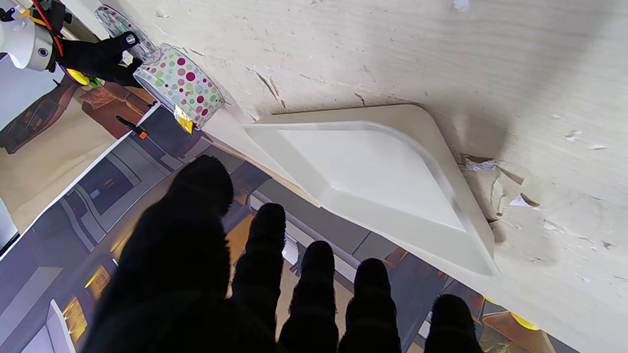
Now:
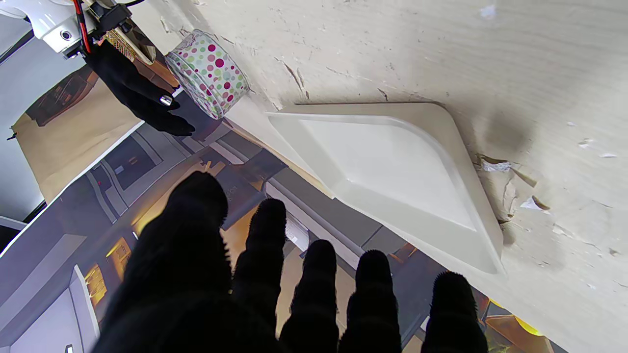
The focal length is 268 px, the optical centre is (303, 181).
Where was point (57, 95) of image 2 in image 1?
[27, 120]
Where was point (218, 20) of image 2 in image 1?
[184, 32]
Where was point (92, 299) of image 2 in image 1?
[72, 335]
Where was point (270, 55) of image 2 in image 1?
[241, 65]
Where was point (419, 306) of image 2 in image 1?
[415, 311]
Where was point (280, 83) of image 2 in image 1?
[254, 93]
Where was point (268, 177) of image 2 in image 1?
[251, 190]
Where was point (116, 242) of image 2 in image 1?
[94, 271]
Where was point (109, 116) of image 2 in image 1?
[84, 138]
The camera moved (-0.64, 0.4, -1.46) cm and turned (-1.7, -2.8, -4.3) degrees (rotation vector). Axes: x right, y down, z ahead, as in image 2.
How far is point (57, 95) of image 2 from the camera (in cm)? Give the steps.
Same point in image 1: (27, 120)
Lens distortion: small
Corrected for the turn = (27, 120) rotated by (1.7, 2.8, 4.3) degrees = (56, 95)
Parallax in x = 56 - 57 = -1 px, too small to triangulate
Depth ~ 254.5 cm
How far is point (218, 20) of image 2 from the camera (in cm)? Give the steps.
Same point in image 1: (184, 32)
Lens distortion: small
Corrected for the turn = (184, 32) rotated by (1.7, 2.8, 4.3) degrees = (209, 16)
Parallax in x = 209 - 218 = -9 px, too small to triangulate
Depth ~ 36.5 cm
